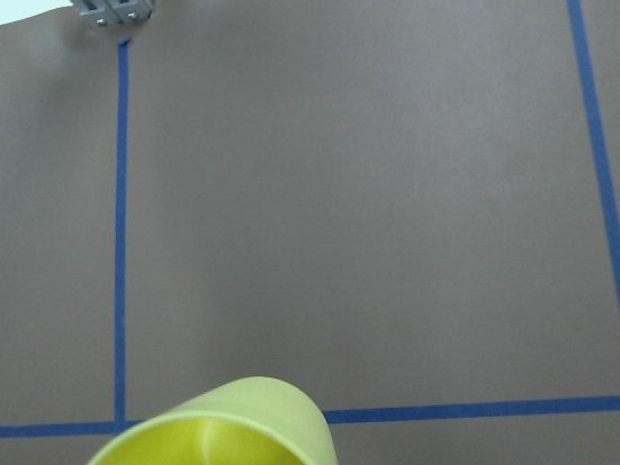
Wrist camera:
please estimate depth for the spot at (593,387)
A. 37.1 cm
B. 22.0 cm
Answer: A
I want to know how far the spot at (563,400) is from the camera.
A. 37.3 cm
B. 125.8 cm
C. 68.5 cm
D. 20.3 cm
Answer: A
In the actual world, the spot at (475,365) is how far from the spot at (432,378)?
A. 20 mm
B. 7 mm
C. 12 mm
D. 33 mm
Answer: D
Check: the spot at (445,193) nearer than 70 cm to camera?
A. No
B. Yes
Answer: B
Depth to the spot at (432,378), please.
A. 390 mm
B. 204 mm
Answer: A
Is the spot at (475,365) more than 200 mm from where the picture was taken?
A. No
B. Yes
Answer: B
